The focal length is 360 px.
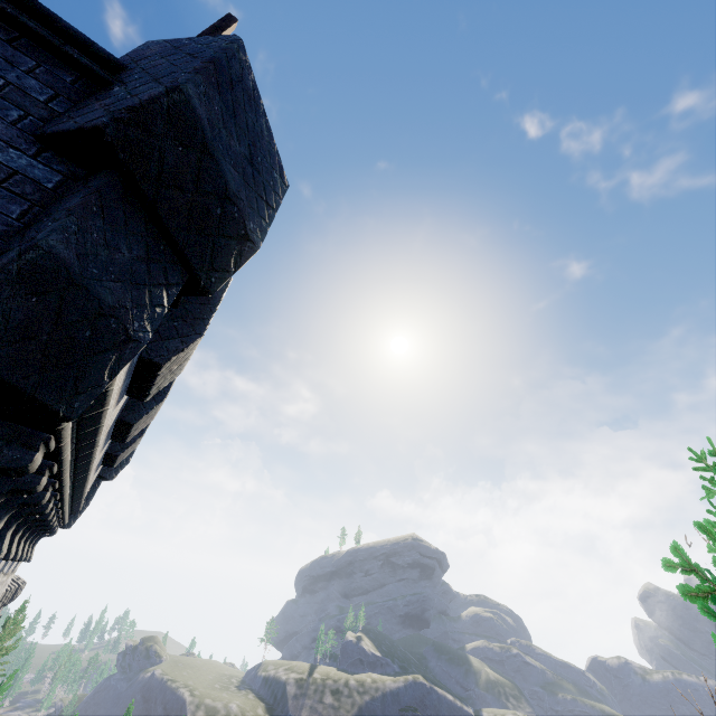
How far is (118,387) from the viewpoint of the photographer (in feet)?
12.5

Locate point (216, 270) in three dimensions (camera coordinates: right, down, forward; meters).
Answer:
(-1.22, -0.76, 3.08)

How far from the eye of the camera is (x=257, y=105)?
132 inches

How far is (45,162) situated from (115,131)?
1.59 ft

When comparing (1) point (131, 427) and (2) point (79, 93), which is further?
(1) point (131, 427)

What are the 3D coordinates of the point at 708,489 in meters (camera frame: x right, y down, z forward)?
(2.25, 0.84, 2.30)

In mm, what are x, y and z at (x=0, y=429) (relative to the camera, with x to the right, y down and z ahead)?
(-2506, 498, 2510)

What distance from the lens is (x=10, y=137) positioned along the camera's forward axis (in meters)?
2.12

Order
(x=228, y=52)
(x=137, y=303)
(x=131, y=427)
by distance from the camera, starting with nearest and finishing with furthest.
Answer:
1. (x=137, y=303)
2. (x=228, y=52)
3. (x=131, y=427)

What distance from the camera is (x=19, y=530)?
513 cm

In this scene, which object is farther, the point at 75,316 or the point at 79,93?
the point at 79,93

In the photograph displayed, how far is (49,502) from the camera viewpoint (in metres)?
4.70

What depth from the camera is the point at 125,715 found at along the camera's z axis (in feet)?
149

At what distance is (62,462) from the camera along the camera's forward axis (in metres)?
3.47

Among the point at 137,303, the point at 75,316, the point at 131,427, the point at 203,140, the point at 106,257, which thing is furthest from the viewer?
the point at 131,427

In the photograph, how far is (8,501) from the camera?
3781mm

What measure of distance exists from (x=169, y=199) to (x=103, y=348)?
1.14 metres

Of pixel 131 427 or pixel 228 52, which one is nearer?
pixel 228 52

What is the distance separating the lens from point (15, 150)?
6.91 feet

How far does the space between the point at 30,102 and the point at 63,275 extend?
51.0 inches

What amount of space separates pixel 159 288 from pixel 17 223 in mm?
823

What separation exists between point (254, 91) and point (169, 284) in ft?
6.64

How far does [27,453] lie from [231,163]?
2647mm
